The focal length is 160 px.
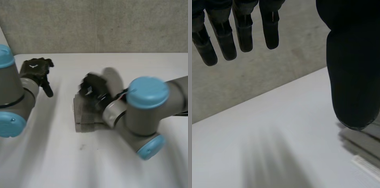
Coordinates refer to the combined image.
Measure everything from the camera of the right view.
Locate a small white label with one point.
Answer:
(369, 169)

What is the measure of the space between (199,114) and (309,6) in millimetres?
605

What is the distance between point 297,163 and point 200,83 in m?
0.483

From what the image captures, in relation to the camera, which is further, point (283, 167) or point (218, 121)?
point (218, 121)

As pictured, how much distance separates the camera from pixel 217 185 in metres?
0.284

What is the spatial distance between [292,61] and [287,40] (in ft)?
0.291

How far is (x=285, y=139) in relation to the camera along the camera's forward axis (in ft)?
1.157

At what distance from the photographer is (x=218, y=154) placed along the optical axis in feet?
1.221

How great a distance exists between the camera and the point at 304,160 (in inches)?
11.17

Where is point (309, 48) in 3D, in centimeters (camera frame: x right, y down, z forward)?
(9.4, -18.8, 66.3)

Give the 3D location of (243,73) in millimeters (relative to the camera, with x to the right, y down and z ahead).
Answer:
(-168, -82, 613)

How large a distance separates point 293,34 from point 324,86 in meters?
0.251

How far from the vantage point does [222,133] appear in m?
0.462

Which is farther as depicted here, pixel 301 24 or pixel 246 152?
pixel 301 24

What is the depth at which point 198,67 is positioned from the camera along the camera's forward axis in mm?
560

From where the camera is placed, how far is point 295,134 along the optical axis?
355mm

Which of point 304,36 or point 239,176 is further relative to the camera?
point 304,36

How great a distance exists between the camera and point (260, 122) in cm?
44.9
